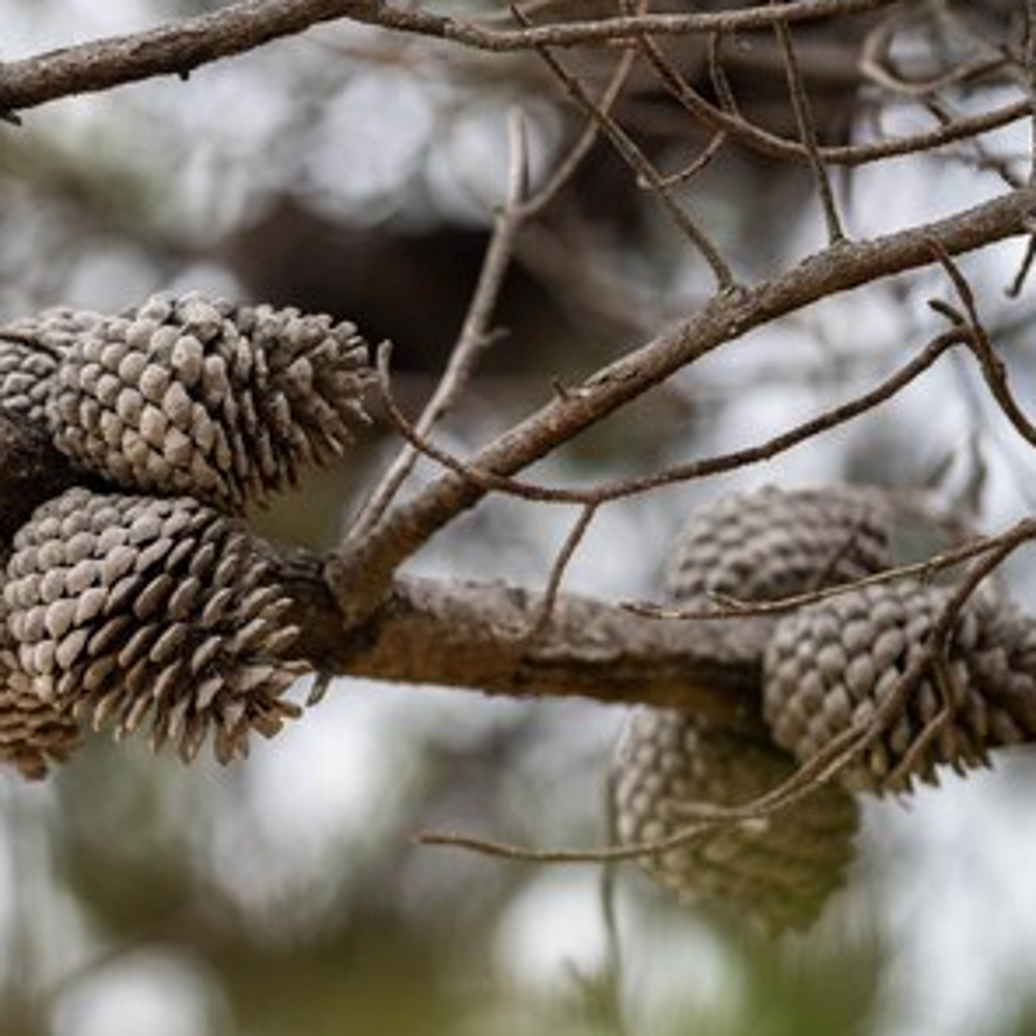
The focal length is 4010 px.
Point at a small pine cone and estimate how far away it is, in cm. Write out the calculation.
Pixel: (211, 397)
Edge pixels: (47, 407), (372, 386)
Size in pixels = sqrt((372 - 47)^2 + (407 - 386)^2) = 326 px
Actual size ≈ 6.9 cm
Depth = focal length * actual size / size in pixels = 4010 * 6.9 / 326 = 84.9 cm
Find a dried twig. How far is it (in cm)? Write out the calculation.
Pixel: (467, 330)
Edge pixels: (355, 533), (523, 113)
Size in pixels = sqrt((523 - 355)^2 + (533 - 113)^2) = 452 px
Actual size ≈ 10.7 cm
Depth = focal length * actual size / size in pixels = 4010 * 10.7 / 452 = 94.9 cm
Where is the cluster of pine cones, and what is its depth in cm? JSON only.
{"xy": [127, 540], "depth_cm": 82.8}
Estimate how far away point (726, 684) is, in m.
0.950
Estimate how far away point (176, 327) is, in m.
0.852
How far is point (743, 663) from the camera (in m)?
0.951
